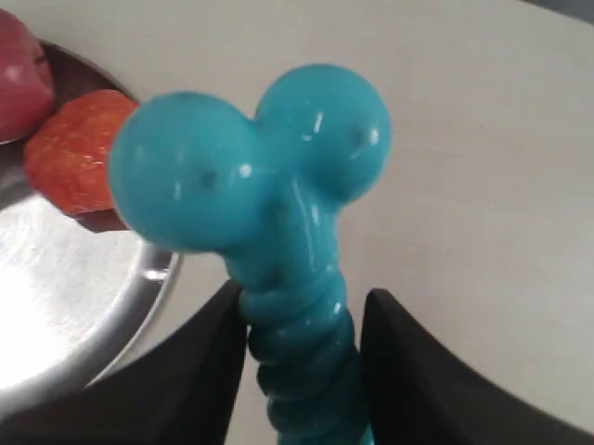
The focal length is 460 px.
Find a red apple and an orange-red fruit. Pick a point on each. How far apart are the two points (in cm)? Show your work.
Red apple: at (25, 76), depth: about 26.6 cm
Orange-red fruit: at (67, 153), depth: about 26.9 cm
Gap across the image: about 5.0 cm
Depth gap = 26.9 - 26.6 = 0.3 cm
Total distance = sqrt(gap across the image^2 + depth gap^2) = sqrt(5.0^2 + 0.3^2) = 5.0 cm
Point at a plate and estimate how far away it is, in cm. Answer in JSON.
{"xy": [83, 283], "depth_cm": 30.9}
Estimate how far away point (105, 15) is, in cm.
35.4
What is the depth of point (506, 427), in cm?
6.0
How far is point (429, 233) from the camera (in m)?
0.390
